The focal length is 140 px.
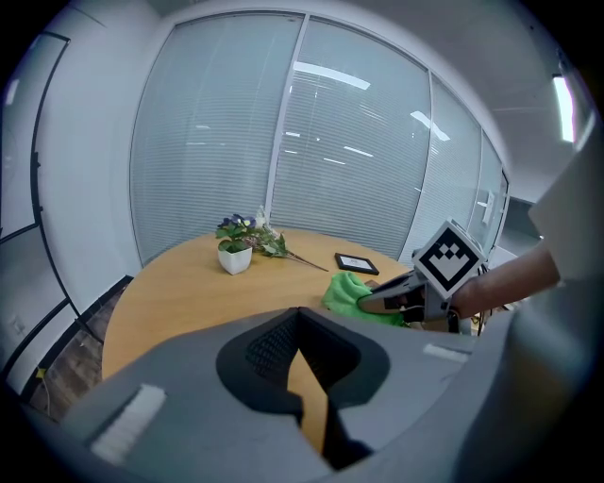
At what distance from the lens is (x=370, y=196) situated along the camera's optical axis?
0.856m

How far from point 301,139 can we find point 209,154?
529 mm

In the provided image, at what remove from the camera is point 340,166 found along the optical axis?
2.542 ft

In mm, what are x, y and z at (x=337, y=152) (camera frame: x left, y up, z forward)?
(-218, 512, 744)

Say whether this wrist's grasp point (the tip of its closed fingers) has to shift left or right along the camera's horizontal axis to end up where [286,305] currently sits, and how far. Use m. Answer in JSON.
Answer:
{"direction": "left", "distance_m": 0.037}

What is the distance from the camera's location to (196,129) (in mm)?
585

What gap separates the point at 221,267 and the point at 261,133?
2.364 ft

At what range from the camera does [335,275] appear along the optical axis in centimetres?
25.9

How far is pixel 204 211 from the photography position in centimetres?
75.0

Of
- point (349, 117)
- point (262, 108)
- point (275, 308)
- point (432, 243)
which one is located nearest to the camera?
point (432, 243)

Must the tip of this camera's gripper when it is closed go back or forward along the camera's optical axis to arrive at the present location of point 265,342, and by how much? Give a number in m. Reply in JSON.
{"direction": "back", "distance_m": 0.045}

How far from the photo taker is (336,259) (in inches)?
20.89

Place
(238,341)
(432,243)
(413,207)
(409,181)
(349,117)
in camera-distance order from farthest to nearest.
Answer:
(413,207), (409,181), (349,117), (432,243), (238,341)

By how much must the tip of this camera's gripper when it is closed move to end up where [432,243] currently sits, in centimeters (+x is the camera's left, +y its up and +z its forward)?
(-14.1, 4.8, 1.6)

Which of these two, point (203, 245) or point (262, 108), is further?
point (262, 108)

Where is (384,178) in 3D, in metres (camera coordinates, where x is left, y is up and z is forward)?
(-0.562, 0.405, 0.824)

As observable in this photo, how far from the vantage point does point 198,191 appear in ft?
2.322

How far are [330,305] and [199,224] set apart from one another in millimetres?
880

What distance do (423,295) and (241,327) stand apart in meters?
0.223

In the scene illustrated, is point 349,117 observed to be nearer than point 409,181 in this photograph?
Yes

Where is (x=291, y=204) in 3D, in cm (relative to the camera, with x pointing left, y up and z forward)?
(5.3, 20.7, 81.8)

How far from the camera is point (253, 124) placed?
2.076 ft

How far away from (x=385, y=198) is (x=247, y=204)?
0.894m

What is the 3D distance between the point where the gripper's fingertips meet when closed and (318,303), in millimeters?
214

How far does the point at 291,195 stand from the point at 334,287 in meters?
0.658

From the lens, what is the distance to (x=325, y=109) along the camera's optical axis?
2.124 ft

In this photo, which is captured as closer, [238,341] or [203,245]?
[238,341]
